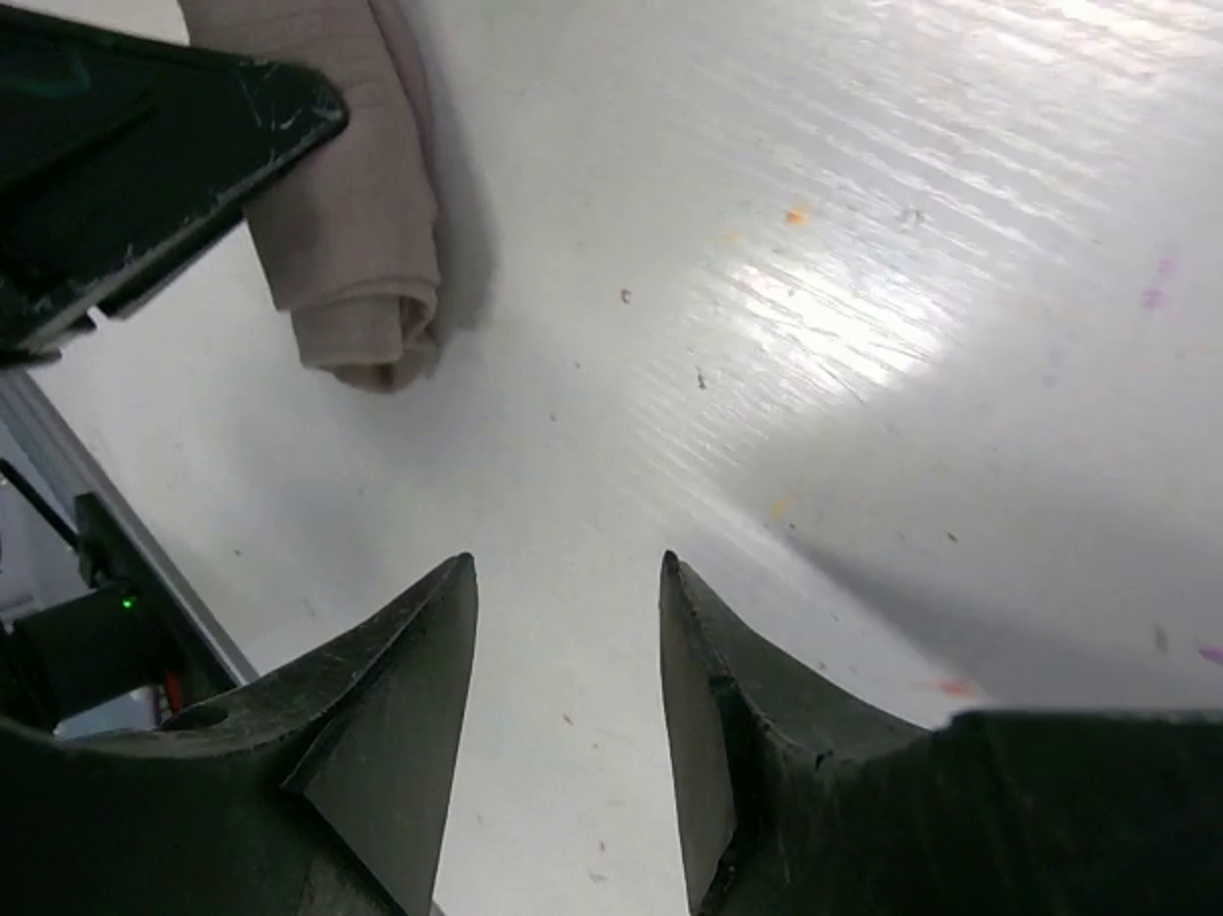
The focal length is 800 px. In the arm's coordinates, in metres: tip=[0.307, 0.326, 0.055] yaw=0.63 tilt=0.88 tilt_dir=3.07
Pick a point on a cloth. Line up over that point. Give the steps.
Cloth: at (342, 231)
Spot straight below the gripper: (700, 514)
Error right in the image ≈ -0.082 m
Error up in the image ≈ 0.060 m
Image right, in the arm's axes = (cos(yaw), sin(yaw)) = (cos(0.63), sin(0.63)) = (0.808, 0.589)
Image up, in the arm's axes = (-sin(yaw), cos(yaw)) = (-0.589, 0.808)
Move = error right × image right + error up × image up = -0.082 × (0.808, 0.589) + 0.060 × (-0.589, 0.808) = (-0.102, 0.000) m
New position = tip + move = (0.307, 0.326) + (-0.102, 0.000) = (0.205, 0.326) m
Distance to move = √((-0.102)² + 0.000²) = 0.102 m
Lined up before the move (within 0.02 m)? 0.102 ≥ 0.02, so no
